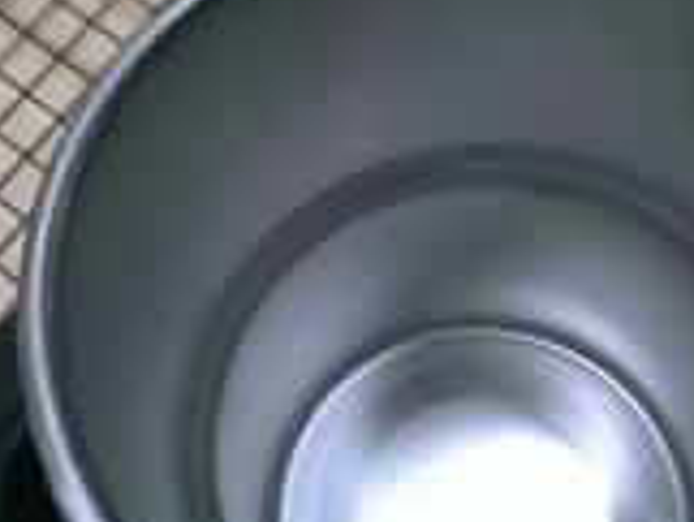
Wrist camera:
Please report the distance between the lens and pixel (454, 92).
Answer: Depth: 9 centimeters.
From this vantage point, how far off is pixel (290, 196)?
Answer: Approximately 9 centimeters.
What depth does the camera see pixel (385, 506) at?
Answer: 10 centimeters or so.
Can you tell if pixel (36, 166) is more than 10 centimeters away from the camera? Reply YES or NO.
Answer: YES
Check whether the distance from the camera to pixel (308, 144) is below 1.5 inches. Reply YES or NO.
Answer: NO
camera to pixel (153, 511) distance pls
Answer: The camera is 7 centimeters from pixel (153, 511).
